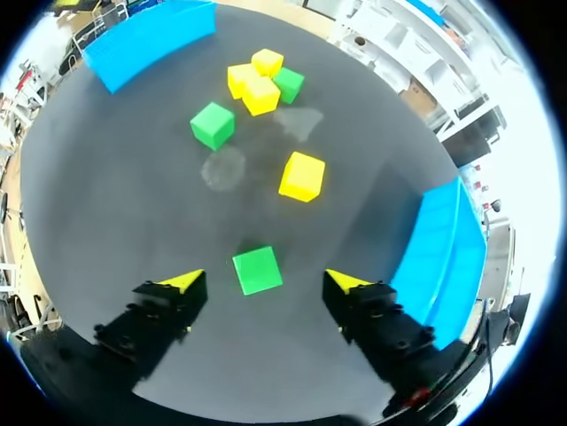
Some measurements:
What's the z-distance of point <159, 219> from the camera?

15.1 cm

What's the camera depth reading for the small green cube at <258, 270>?

12.4 cm

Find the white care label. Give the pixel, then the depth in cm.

White care label not found

Compare the depth of the black tabletop at <133, 204> and point <427, 207>; which is closer to the camera?

The black tabletop at <133, 204>

Any lone yellow cube in view?

Yes

Compare the depth of point <157, 241> and point <196, 282>; which is closer to the camera?

Point <196, 282>

